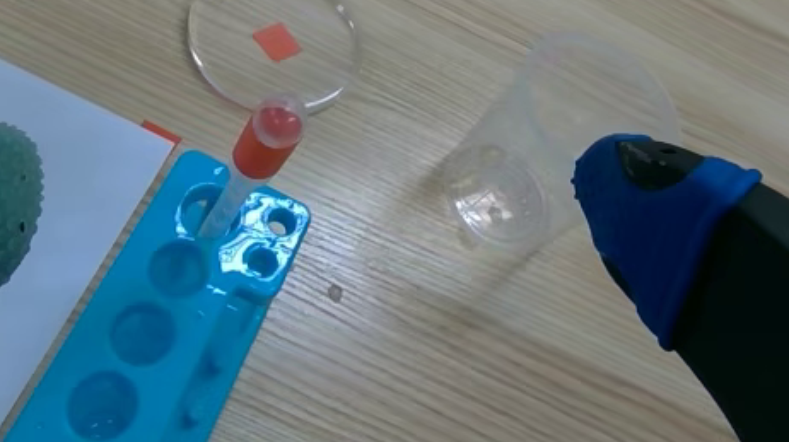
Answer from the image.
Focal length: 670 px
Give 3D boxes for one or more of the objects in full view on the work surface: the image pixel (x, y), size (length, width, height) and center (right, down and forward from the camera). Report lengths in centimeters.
clear plastic cup: [508, 186]; [7.9, 6.5, 8.9]; [7.0, -3.4, 30.7] cm

